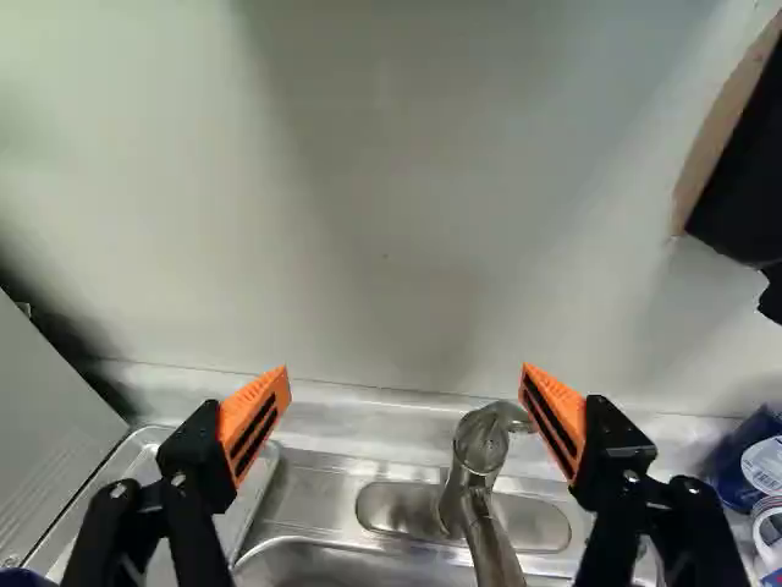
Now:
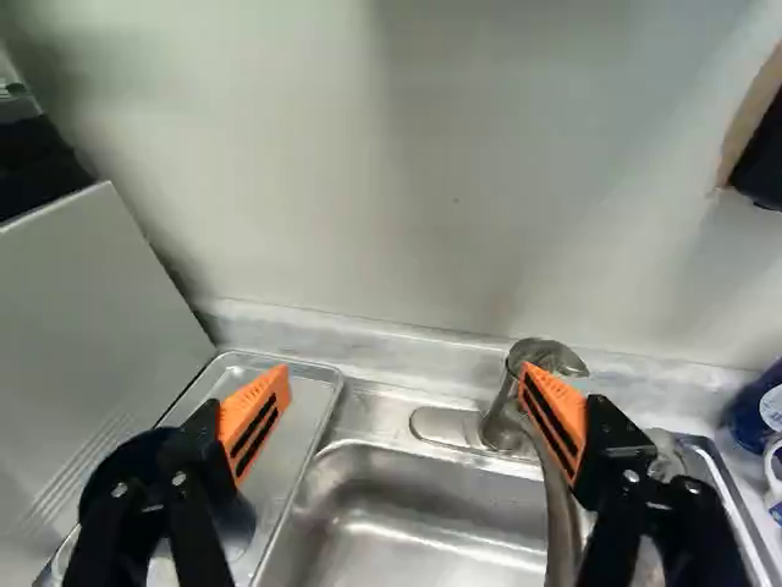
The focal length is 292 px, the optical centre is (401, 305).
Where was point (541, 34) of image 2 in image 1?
[454, 68]
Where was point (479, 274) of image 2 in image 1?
[423, 331]
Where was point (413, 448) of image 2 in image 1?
[360, 540]
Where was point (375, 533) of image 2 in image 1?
out of view
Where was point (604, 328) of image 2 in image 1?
[567, 382]
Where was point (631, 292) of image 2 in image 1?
[591, 345]
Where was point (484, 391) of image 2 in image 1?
[441, 459]
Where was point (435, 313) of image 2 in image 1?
[380, 373]
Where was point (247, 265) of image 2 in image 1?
[157, 328]
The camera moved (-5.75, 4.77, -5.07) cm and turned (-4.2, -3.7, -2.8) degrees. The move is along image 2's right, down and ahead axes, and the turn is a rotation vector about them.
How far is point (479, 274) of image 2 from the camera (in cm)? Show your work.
Same point in image 1: (423, 331)
Lens distortion: small
With the camera's turn undone = (423, 331) rotated by (4.2, 3.7, 2.8) degrees = (441, 311)
Parallax in x = 441 - 479 = -38 px
Pixels from centre = 441 - 401 = 40 px
Depth = (focal length * move right - pixels from centre * move ahead) / parallax = (292 * (-5.75) - 40 * (-5.07)) / (-38) = (-1679 - (-202.8)) / (-38) = -1476.2 / (-38) = 38.8 cm
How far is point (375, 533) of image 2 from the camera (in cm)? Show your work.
Same point in image 1: out of view, so can't triangulate
Estimated depth ≈ 49.5 cm
